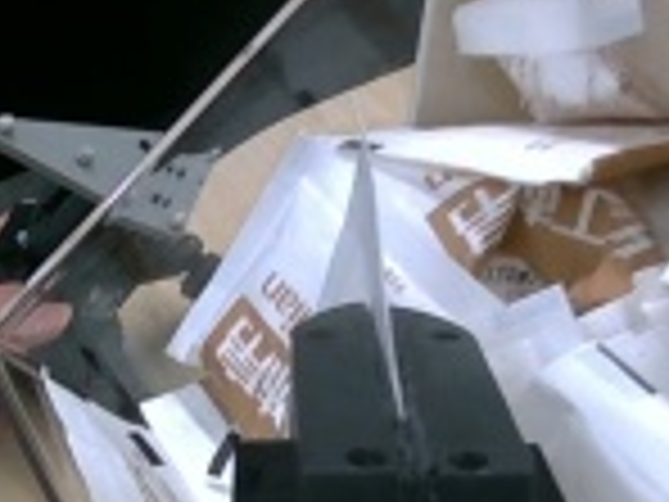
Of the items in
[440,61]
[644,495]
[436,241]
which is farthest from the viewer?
[440,61]

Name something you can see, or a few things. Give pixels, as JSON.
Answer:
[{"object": "white packet", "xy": [359, 251]}]

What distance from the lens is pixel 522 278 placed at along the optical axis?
0.535 ft

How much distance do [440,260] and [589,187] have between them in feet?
0.085

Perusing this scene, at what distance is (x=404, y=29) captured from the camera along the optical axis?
19.5cm

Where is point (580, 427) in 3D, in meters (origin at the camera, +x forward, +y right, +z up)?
(0.122, 0.030, -0.022)

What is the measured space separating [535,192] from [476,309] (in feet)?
0.071

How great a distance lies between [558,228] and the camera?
6.21 inches

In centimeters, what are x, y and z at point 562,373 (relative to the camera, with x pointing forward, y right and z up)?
(12.8, 2.9, -1.6)

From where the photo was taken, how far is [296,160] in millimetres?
184

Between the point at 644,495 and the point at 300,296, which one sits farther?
the point at 300,296

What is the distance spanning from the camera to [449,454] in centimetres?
7.9

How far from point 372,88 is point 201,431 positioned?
7.7cm

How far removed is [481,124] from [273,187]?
0.041m

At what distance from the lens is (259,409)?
0.573 feet

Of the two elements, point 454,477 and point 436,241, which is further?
point 436,241

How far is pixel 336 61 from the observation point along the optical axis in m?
0.192

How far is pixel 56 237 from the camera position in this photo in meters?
0.342
